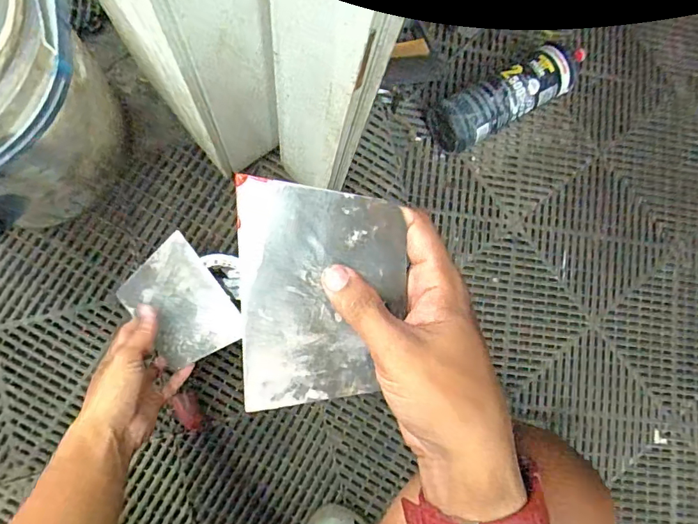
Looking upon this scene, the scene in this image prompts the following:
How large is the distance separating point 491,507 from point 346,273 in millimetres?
142

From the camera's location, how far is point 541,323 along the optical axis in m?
0.730

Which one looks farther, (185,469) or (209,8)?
(185,469)

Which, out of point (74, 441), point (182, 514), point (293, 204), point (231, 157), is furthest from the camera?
point (182, 514)

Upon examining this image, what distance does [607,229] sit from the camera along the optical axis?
2.484 feet

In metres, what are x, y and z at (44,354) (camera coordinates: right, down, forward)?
(-0.413, 0.126, 0.641)

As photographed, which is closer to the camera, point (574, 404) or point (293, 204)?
point (293, 204)

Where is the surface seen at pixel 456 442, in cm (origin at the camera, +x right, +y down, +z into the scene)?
(5.3, 9.0, 23.4)

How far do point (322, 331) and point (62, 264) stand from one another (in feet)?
1.735

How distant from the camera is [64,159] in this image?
51.1 centimetres

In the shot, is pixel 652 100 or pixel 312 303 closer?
pixel 312 303

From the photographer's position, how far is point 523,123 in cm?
77.5

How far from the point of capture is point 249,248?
0.281 meters

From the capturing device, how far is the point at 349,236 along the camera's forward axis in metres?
0.278

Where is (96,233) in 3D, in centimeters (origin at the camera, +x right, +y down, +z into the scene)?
(-35.4, -4.0, 66.3)

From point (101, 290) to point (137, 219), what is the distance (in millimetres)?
111

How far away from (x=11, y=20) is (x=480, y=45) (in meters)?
0.654

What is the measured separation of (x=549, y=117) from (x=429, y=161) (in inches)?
8.84

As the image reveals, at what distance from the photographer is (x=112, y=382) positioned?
1.454 ft

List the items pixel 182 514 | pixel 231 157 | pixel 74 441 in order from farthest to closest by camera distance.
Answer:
pixel 182 514 > pixel 231 157 > pixel 74 441

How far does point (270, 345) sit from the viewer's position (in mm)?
289

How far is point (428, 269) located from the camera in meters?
0.269

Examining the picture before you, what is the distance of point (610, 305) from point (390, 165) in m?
0.414
